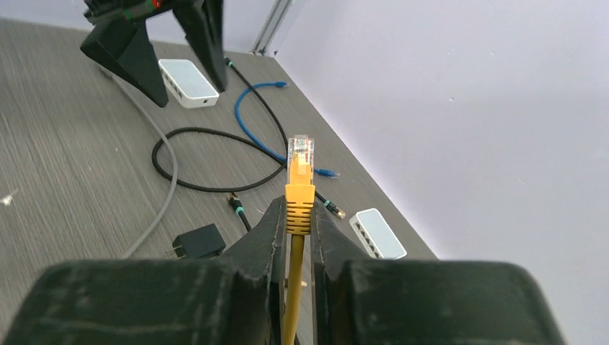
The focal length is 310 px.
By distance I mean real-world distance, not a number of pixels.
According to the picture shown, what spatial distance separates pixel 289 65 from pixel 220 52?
595 millimetres

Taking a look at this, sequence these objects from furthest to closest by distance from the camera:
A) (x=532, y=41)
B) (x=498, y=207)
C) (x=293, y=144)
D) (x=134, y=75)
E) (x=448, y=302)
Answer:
(x=498, y=207) → (x=532, y=41) → (x=134, y=75) → (x=293, y=144) → (x=448, y=302)

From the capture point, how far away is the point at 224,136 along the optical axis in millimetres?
542

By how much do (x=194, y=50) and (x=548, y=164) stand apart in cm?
57.9

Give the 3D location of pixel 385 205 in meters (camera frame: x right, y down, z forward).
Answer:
(0.170, 0.070, 0.671)

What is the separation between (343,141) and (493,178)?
32.8cm

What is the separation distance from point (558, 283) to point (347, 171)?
429 mm

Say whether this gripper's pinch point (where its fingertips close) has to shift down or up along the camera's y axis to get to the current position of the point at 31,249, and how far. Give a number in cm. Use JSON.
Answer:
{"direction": "down", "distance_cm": 5.5}

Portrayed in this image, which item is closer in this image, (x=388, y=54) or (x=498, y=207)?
(x=498, y=207)

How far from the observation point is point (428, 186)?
66.0 centimetres

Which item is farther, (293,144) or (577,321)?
(577,321)

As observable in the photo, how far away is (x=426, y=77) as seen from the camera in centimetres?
62.7

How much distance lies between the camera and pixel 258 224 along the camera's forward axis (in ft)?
0.354

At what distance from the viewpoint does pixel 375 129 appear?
0.714 metres

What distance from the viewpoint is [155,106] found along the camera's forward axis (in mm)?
501

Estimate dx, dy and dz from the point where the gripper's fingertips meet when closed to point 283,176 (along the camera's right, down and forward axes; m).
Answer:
(-0.038, -0.012, 0.409)

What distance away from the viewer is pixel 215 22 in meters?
0.276

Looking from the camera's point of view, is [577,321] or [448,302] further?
[577,321]

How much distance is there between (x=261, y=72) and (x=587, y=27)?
2.011 feet

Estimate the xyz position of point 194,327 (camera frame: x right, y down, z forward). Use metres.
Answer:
(-0.011, 0.015, 0.030)

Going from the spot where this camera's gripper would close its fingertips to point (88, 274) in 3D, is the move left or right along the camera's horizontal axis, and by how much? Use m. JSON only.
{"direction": "left", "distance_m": 0.021}

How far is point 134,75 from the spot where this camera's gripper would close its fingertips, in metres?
0.231

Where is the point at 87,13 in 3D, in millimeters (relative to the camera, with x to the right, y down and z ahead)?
(-174, -128, 245)

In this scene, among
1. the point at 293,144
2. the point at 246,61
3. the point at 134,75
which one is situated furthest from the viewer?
the point at 246,61

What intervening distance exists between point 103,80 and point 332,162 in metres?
0.436

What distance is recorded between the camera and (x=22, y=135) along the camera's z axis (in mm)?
357

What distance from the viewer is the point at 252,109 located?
0.642 metres
